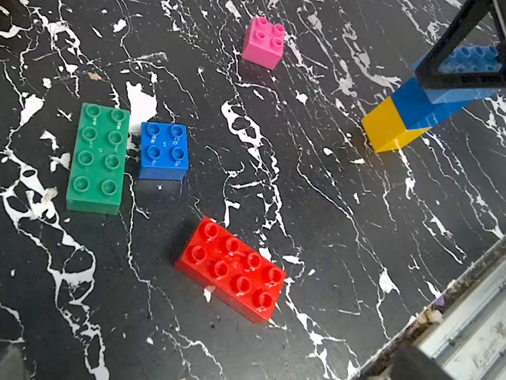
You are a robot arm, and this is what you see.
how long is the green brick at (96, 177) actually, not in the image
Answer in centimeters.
around 6.5 cm
